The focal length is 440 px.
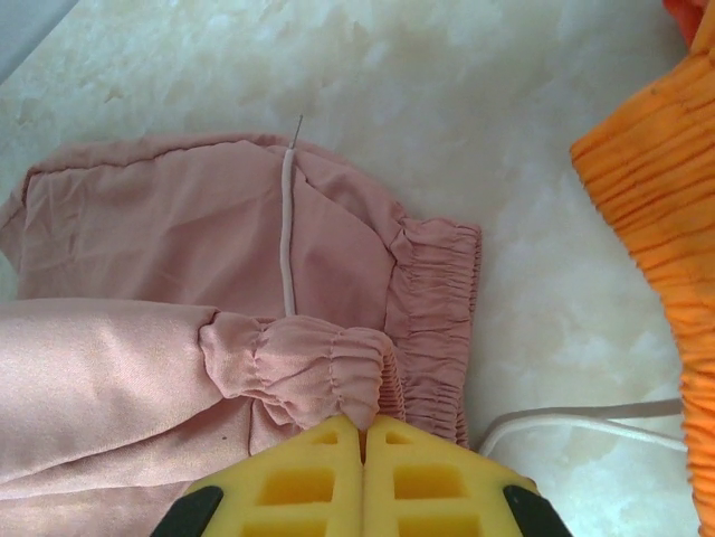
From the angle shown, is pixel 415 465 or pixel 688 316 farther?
pixel 688 316

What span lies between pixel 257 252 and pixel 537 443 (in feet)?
0.587

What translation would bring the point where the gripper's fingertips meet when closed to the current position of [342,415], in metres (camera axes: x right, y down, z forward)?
(-0.004, -0.006, -0.003)

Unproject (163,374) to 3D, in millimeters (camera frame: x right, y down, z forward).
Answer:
(-55, 28, 123)

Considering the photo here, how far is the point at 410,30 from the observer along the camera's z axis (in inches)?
9.26

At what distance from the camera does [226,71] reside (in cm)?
30.5

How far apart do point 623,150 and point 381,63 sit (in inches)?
6.26

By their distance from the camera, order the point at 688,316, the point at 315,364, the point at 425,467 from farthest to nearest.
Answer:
the point at 688,316
the point at 315,364
the point at 425,467

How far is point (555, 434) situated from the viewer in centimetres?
19.5

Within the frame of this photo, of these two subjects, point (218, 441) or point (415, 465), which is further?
point (218, 441)

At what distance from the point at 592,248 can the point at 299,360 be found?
14.8 centimetres

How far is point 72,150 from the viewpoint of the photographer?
0.379 m

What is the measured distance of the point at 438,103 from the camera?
226mm

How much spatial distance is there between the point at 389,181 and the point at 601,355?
132 mm

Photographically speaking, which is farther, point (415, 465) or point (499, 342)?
point (499, 342)

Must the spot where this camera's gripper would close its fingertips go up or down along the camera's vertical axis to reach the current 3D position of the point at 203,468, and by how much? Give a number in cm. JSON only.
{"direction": "down", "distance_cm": 2.5}

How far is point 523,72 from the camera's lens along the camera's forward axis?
206 mm

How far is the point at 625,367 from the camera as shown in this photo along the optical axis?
182 mm

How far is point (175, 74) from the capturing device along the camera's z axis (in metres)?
0.332

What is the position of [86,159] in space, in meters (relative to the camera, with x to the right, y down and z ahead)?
(-0.229, -0.096, 0.368)

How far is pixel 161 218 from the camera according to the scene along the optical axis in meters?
0.307

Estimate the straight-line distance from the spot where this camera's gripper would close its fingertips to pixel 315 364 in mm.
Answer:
19

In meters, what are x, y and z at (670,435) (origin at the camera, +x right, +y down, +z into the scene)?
(0.125, 0.065, 0.173)

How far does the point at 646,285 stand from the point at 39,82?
548mm

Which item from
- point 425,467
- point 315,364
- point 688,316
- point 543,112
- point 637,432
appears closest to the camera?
point 425,467

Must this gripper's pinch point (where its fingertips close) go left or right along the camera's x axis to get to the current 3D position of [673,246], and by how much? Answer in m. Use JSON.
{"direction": "right", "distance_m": 0.089}
